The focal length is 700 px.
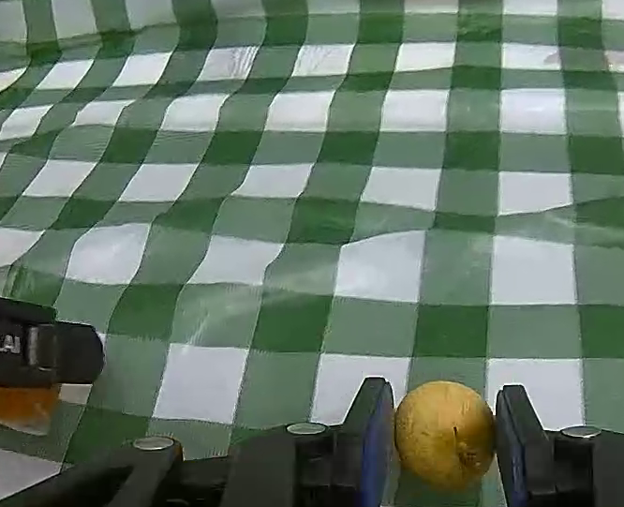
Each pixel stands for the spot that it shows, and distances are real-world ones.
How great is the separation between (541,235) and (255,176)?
140 millimetres

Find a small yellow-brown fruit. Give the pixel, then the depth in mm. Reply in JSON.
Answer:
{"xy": [444, 436], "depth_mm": 128}

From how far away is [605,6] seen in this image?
37.7 centimetres

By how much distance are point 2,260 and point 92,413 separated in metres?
0.104

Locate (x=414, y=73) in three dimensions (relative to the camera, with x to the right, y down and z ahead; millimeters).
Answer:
(55, -100, 378)

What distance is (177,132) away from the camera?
37.4cm

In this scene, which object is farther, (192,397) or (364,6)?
(364,6)

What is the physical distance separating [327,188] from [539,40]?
0.172m

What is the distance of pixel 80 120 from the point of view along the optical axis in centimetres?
39.4

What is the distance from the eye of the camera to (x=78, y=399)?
0.845ft

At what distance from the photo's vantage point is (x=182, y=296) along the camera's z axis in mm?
283

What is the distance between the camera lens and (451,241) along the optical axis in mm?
277

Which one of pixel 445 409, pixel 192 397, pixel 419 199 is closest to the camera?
pixel 445 409

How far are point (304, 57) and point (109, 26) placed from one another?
0.146 metres

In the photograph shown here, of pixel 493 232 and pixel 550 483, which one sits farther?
pixel 493 232

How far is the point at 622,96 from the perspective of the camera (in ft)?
1.081

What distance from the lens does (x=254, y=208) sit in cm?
31.5

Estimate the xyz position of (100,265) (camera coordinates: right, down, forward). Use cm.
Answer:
(-9.3, 0.6, 29.9)
